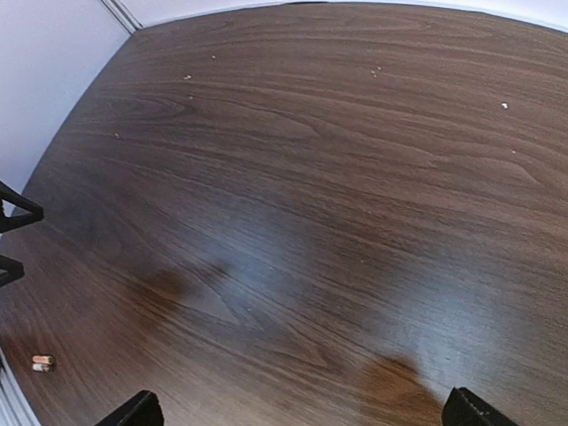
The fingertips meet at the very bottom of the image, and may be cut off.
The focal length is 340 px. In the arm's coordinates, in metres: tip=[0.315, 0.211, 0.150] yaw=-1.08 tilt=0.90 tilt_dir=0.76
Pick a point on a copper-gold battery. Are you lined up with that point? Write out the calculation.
Copper-gold battery: at (39, 359)
Spot straight below the gripper: (369, 395)
Offset right in the image ≈ -0.406 m
Offset up in the image ≈ 0.011 m
Image right, in the arm's axes = (cos(yaw), sin(yaw)) = (cos(-1.08), sin(-1.08)) = (0.471, -0.882)
Image up, in the arm's axes = (-sin(yaw), cos(yaw)) = (0.882, 0.471)
Move = offset right * image right + offset up * image up = -0.406 * (0.471, -0.882) + 0.011 * (0.882, 0.471) = (-0.182, 0.363) m
New position = tip + move = (0.315, 0.211) + (-0.182, 0.363) = (0.133, 0.574) m
Distance to move = sqrt((-0.182)^2 + 0.363^2) = 0.406 m
Lined up (within 0.02 m)? 0.406 >= 0.02, so no
